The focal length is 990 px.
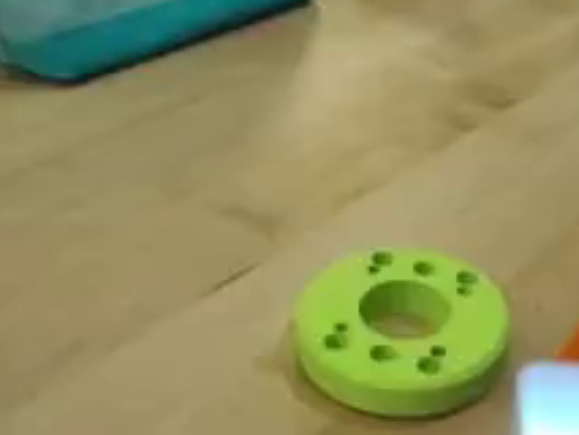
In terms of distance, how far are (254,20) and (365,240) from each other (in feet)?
0.81

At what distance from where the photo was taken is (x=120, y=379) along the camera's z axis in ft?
1.32

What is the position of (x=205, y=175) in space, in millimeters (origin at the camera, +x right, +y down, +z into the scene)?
(-41, -21, 516)

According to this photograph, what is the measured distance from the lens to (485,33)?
64.9 cm

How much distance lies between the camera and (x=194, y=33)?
2.066 feet

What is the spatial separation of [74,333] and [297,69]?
0.25m

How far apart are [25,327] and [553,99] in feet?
1.07

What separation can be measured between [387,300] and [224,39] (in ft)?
0.92

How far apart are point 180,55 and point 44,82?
0.08m

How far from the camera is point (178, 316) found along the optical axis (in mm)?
430

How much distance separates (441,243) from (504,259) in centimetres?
3.2

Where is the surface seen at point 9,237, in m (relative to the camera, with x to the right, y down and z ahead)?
(-0.123, 0.010, 0.476)

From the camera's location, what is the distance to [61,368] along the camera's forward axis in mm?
408

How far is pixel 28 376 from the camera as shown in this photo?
404 mm

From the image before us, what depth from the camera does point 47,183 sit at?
0.51 metres

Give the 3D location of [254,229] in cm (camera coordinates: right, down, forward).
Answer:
(-1.5, 0.6, 47.9)

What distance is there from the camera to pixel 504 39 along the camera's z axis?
646mm

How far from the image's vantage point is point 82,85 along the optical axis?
59.1 centimetres
